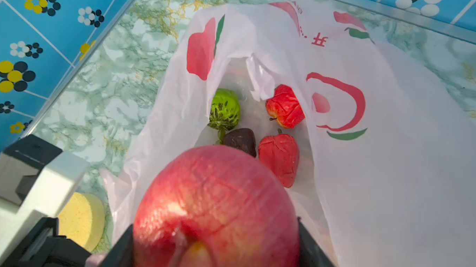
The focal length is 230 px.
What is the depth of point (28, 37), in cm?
53.7
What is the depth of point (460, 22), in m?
0.399
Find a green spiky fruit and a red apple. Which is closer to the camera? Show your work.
Green spiky fruit: at (225, 110), depth ≈ 37.6 cm
Red apple: at (215, 225), depth ≈ 7.2 cm
Compare the depths: 7.2 < 37.6
Answer: red apple
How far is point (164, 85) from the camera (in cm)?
21.0
